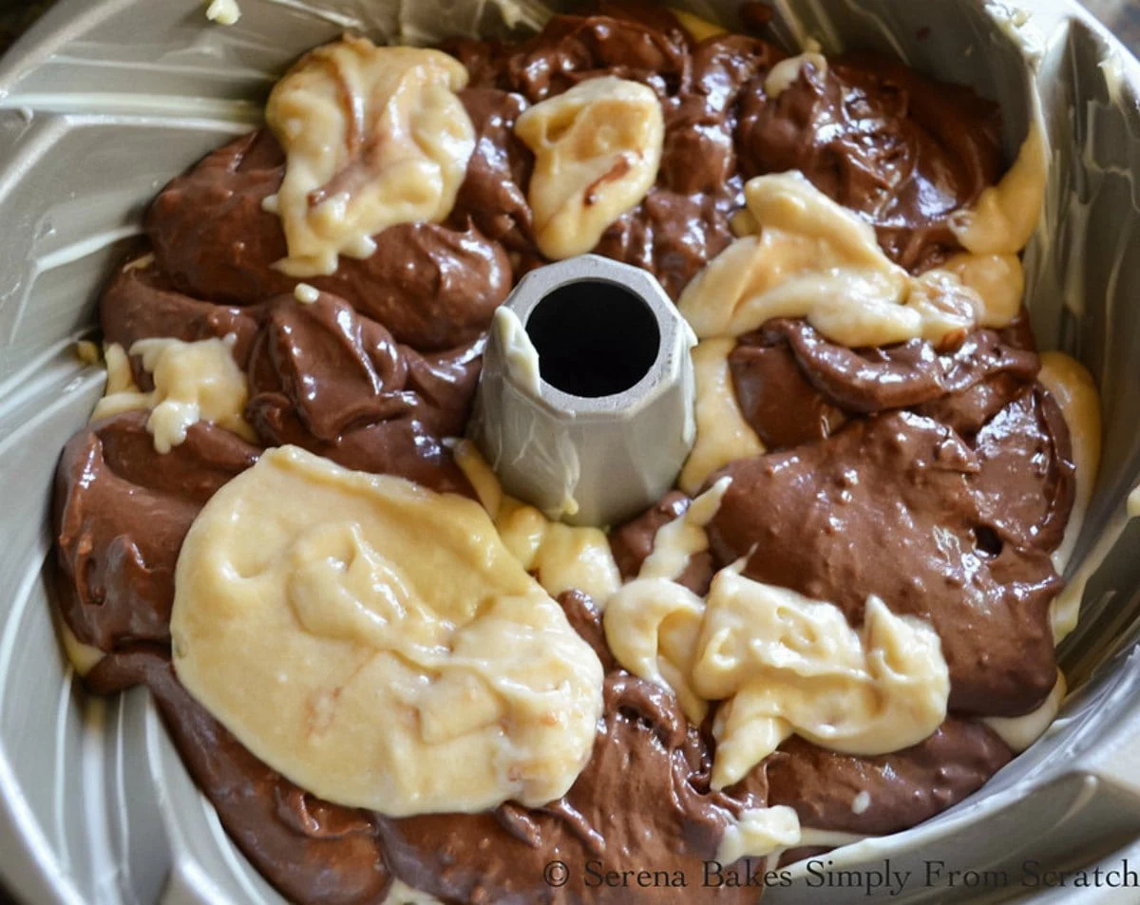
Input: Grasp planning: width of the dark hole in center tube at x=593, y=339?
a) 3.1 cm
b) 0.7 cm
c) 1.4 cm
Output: a) 3.1 cm
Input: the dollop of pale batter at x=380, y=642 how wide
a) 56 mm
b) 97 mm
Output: b) 97 mm
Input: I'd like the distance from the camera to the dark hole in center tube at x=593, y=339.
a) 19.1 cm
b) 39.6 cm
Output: b) 39.6 cm
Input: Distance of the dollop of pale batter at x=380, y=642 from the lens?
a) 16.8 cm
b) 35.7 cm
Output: b) 35.7 cm
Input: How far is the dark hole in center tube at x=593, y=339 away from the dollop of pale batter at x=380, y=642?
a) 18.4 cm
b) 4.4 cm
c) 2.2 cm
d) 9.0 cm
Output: d) 9.0 cm
